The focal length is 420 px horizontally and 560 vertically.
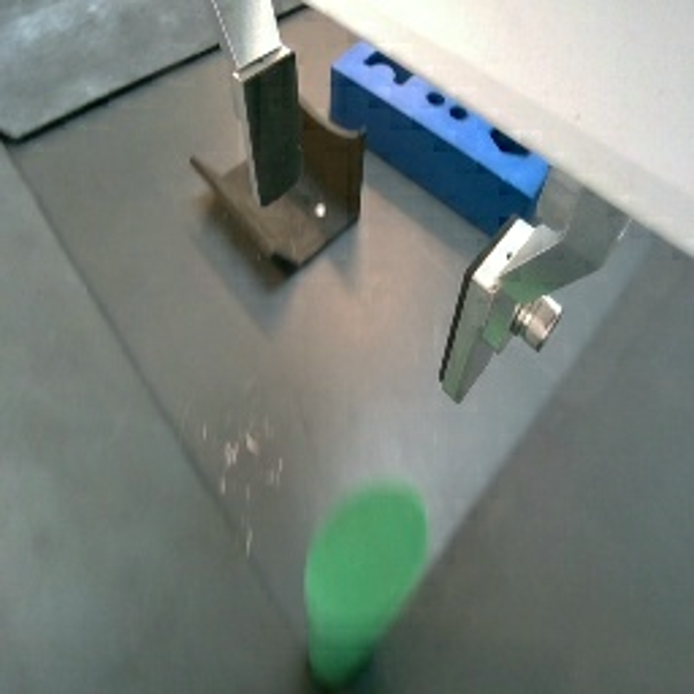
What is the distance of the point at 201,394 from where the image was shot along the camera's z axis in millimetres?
322

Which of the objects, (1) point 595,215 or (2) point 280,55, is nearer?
(1) point 595,215

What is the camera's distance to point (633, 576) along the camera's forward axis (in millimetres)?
196

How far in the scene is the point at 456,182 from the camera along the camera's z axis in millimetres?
407

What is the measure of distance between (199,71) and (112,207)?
192mm

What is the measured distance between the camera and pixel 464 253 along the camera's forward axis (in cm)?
40.0

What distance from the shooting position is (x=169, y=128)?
1.518 ft

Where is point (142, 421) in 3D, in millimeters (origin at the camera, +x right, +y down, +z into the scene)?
(-133, 38, 284)

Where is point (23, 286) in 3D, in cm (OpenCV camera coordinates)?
(-22.8, -3.3, 30.3)

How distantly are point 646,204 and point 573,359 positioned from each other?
321 mm

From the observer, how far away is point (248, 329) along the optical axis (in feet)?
1.150

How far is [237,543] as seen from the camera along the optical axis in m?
0.265

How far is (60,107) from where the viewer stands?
17.88 inches

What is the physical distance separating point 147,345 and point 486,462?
271 millimetres

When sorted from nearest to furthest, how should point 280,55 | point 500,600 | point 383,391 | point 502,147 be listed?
point 280,55
point 500,600
point 383,391
point 502,147

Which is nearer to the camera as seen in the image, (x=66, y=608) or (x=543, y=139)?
(x=543, y=139)

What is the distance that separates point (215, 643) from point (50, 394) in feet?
0.492

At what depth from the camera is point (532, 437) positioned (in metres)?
0.303

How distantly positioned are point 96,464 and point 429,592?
20.2 centimetres

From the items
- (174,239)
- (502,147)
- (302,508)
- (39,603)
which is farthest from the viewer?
(502,147)

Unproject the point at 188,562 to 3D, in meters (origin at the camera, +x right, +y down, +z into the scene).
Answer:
(-0.084, 0.091, 0.235)

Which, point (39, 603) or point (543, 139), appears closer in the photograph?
point (543, 139)

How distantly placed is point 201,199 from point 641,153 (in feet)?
1.331
